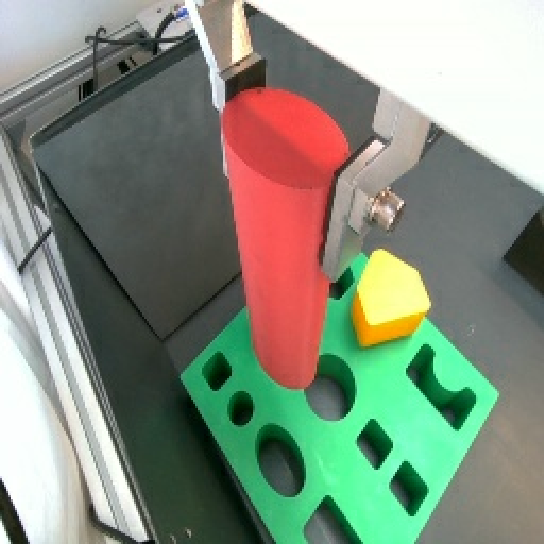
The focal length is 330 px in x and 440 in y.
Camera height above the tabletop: 15.3 in
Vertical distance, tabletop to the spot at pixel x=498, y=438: 0.0 in
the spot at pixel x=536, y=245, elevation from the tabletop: 1.6 in
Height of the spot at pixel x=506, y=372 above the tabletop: 0.0 in
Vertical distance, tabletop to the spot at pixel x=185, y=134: 5.0 in
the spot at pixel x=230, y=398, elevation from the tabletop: 2.2 in
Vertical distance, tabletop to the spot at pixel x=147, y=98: 6.3 in
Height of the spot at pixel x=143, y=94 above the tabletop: 6.5 in
